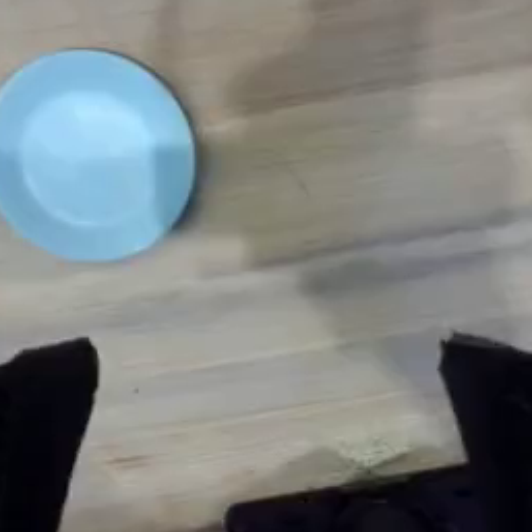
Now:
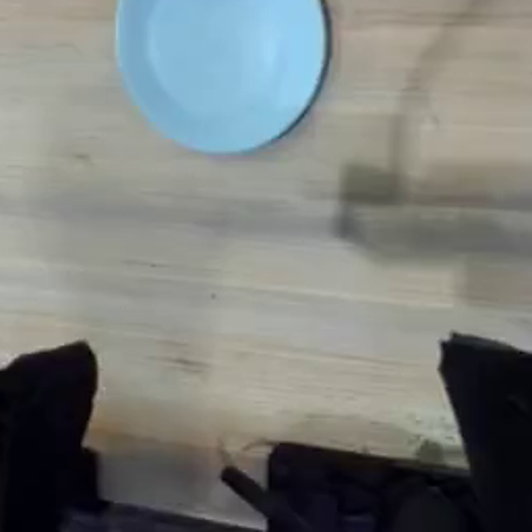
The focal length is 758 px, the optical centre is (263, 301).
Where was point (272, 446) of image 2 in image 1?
[224, 511]
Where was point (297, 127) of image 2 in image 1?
[184, 218]
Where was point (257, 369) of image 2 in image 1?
[193, 445]
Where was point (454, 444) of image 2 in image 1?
[384, 456]
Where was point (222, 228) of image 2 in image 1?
[130, 326]
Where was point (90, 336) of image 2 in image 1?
hidden
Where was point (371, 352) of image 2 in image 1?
[294, 399]
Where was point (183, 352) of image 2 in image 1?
[117, 452]
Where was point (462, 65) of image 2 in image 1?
[313, 136]
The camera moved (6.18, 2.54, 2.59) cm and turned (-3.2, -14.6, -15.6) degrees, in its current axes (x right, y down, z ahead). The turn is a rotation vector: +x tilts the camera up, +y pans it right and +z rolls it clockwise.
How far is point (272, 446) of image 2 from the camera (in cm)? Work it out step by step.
Same point in image 1: (224, 511)
Lens distortion: small
With the camera's turn undone = (224, 511) rotated by (3.2, 14.6, 15.6) degrees = (366, 476)
Shift in x = 366 - 272 = 94 px
Pixels from centre = 366 - 263 = 103 px
Depth = (focal length · move right - pixels from centre · move ahead) / shift = (758 · 6.18 - 103 · 2.59) / 94 = (4684.44 - 266.77) / 94 = 4417.67 / 94 = 47.0 cm
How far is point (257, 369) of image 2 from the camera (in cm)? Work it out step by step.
Same point in image 1: (193, 445)
Lens distortion: small
With the camera's turn undone = (193, 445) rotated by (3.2, 14.6, 15.6) degrees = (354, 404)
Shift in x = 354 - 257 = 97 px
Pixels from centre = 354 - 263 = 91 px
Depth = (focal length · move right - pixels from centre · move ahead) / shift = (758 · 6.18 - 91 · 2.59) / 97 = (4684.44 - 235.69) / 97 = 4448.75 / 97 = 45.9 cm
